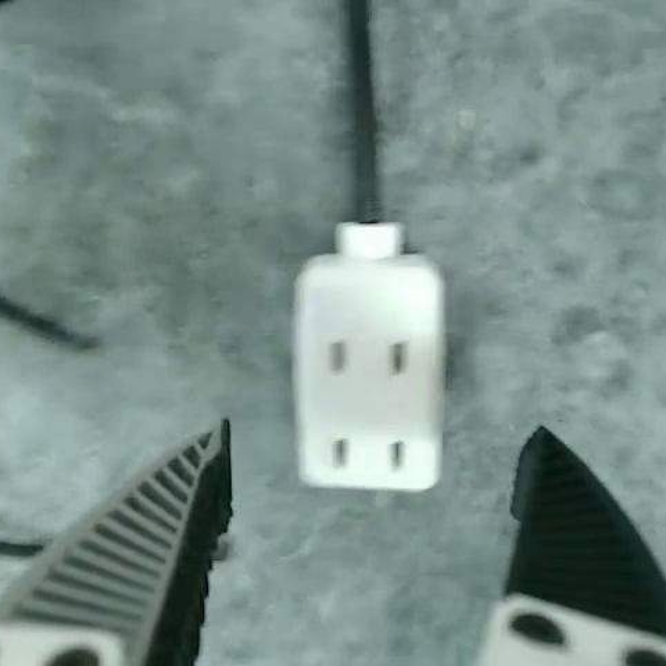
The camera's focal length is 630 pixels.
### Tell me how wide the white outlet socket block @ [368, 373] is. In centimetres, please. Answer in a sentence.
The white outlet socket block @ [368, 373] has a width of 3.4 centimetres.

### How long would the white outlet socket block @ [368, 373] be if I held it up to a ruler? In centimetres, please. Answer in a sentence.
The physical length of the white outlet socket block @ [368, 373] comes to roughly 6.4 centimetres.

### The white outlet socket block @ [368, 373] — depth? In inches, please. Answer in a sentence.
Seen from the camera, the white outlet socket block @ [368, 373] lies at a depth of 5.7 inches.

